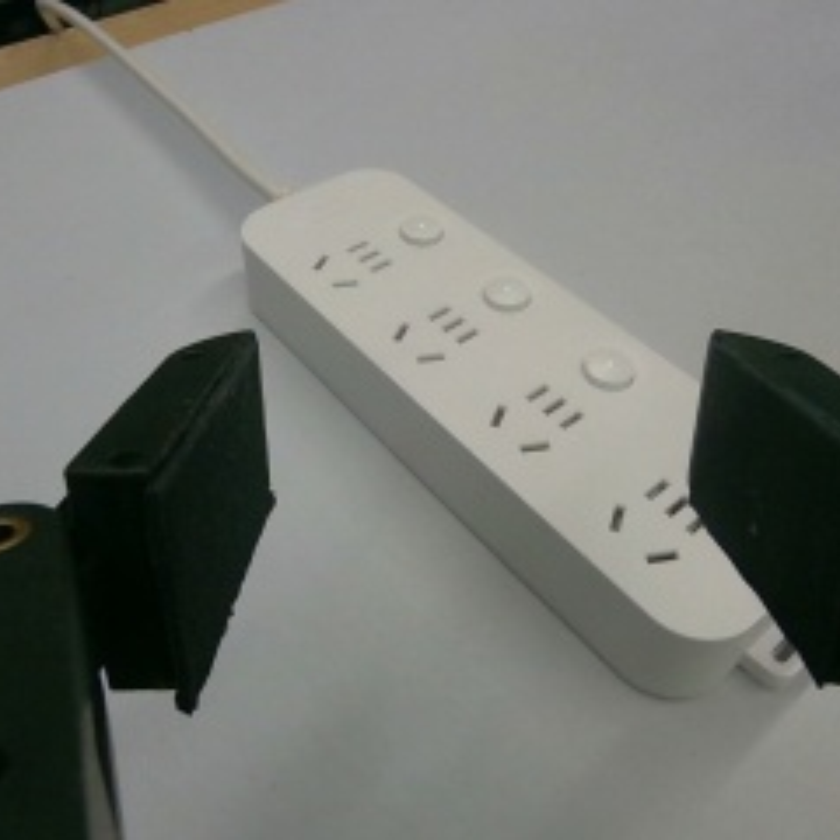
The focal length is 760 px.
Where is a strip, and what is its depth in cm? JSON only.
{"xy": [512, 404], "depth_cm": 20.9}
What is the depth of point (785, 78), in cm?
41.7
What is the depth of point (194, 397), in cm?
8.9
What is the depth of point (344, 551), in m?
0.21
